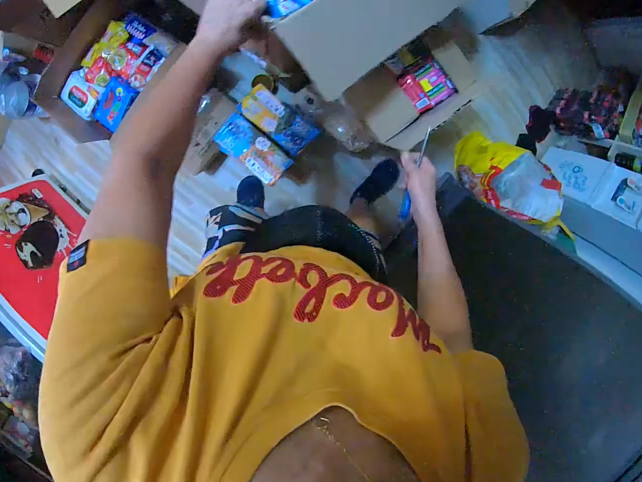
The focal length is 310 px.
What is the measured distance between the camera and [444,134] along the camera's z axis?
3.865 ft

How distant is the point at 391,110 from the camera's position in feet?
2.217

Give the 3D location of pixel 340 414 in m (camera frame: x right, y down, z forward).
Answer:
(0.015, 0.110, 0.172)

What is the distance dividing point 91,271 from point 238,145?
0.744 meters

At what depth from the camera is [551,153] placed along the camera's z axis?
1.118 m

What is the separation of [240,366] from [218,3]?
0.430m

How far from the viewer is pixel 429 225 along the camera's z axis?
45.0 cm

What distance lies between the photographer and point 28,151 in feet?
3.188

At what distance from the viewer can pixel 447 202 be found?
3.578 feet

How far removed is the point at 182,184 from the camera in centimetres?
117.5

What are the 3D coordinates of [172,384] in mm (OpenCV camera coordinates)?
(-80, 79, 140)

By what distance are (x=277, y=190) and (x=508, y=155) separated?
0.914 metres

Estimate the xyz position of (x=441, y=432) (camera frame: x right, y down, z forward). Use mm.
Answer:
(86, 130, 169)

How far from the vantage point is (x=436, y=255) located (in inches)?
17.19

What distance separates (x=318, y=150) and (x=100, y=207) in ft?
3.507

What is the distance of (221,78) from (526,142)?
142.4 centimetres

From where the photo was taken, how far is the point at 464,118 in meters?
1.166
